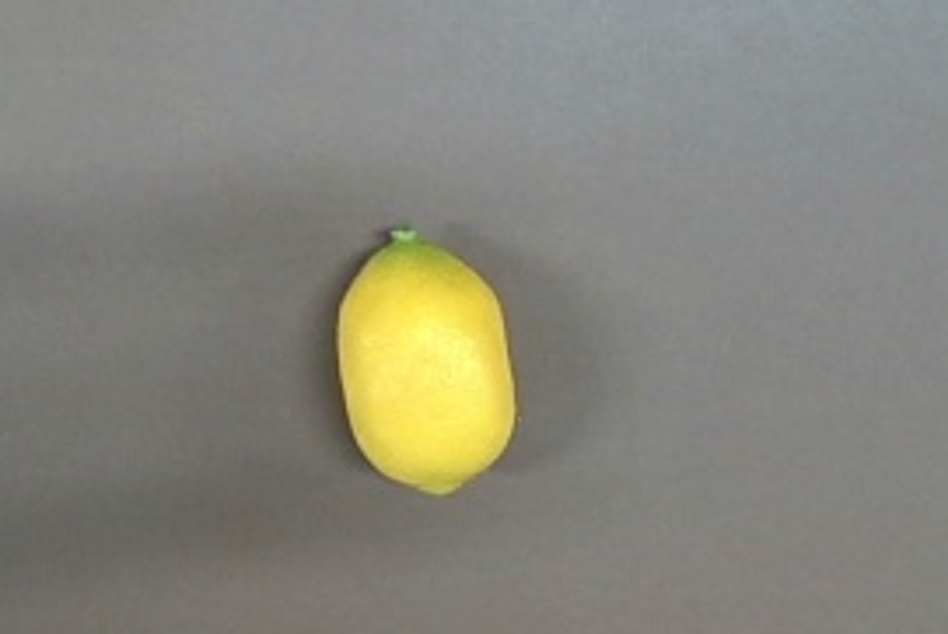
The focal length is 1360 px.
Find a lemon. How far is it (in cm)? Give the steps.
Location: (428, 387)
Edges: (405, 228), (443, 491)
Span in the image = sqrt((443 - 405)^2 + (491 - 228)^2) = 266 px
Real span ≈ 9.5 cm
Distance = focal length * real span / span in the image = 1360 * 9.5 / 266 = 48.6 cm
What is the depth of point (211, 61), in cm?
47.4
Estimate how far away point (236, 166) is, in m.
0.486
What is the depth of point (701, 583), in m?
0.537
